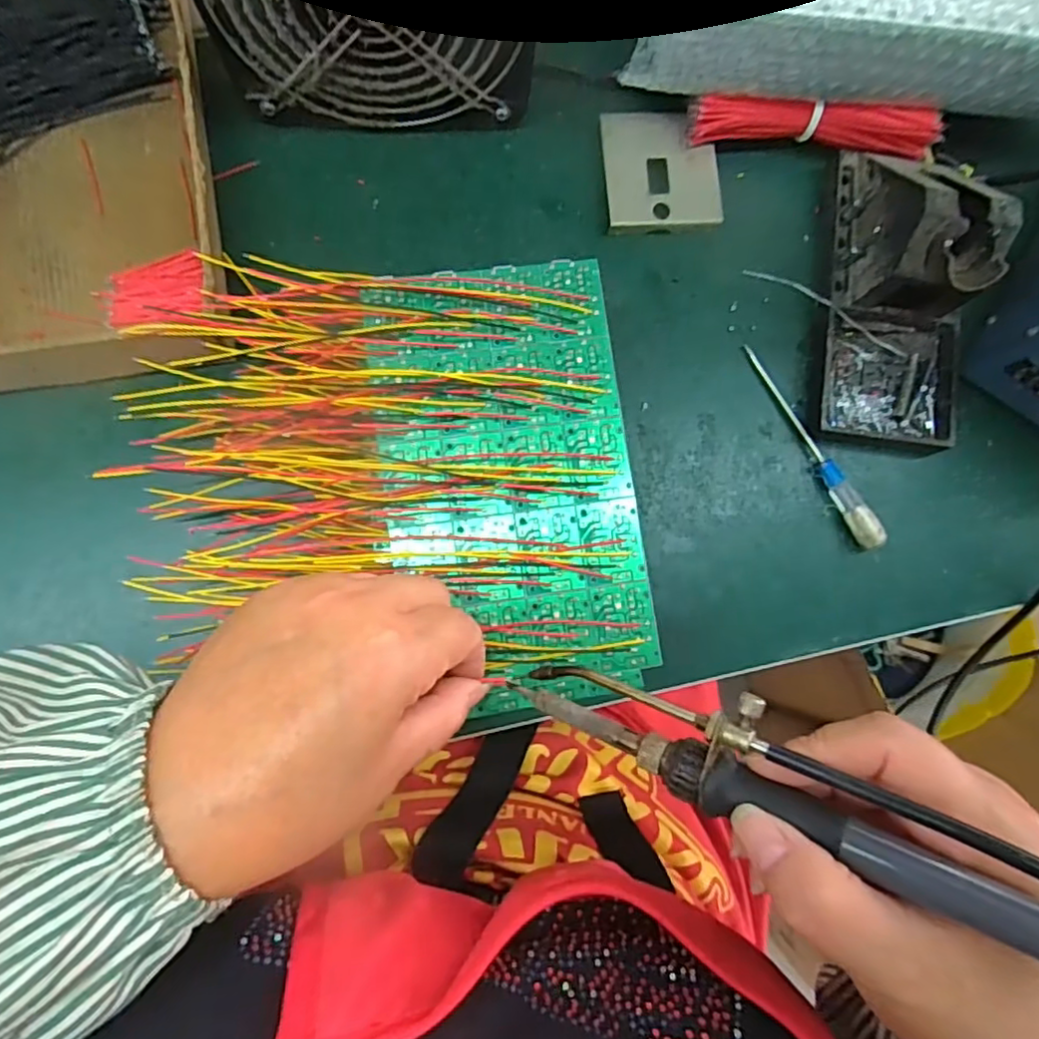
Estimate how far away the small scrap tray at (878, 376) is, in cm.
34.4
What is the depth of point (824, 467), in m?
0.333
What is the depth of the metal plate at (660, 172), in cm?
34.7
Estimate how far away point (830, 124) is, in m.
0.333
